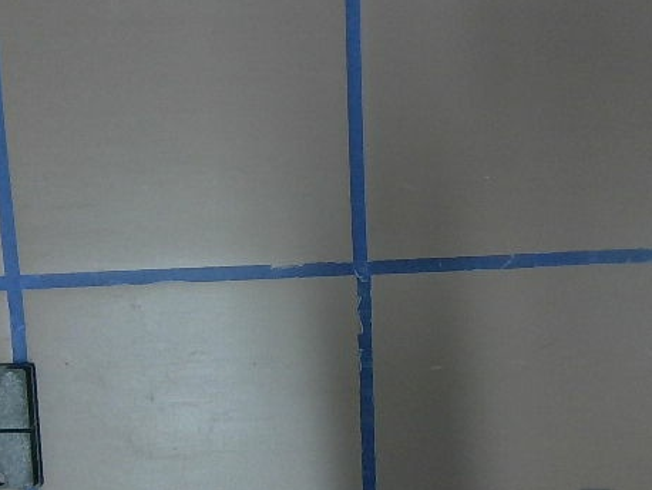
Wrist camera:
Could you tell me how far apart the point at (x=271, y=195) and the point at (x=37, y=244) really are in inches? Tell me briefly. 6.4 inches or so.
30 inches: is the point at (x=279, y=22) farther than that from the camera? Reply YES or NO. NO
is the point at (x=417, y=388) further away than 10 inches from cam
Reply YES or NO. YES
Distance from the point at (x=417, y=388) to the point at (x=496, y=2) in inches? Tell me briefly. Roughly 10.7 inches.
Please tell me the depth of the point at (x=37, y=244) as seen from the camera. Answer in inches. Tell me briefly. 17.7 inches or so.
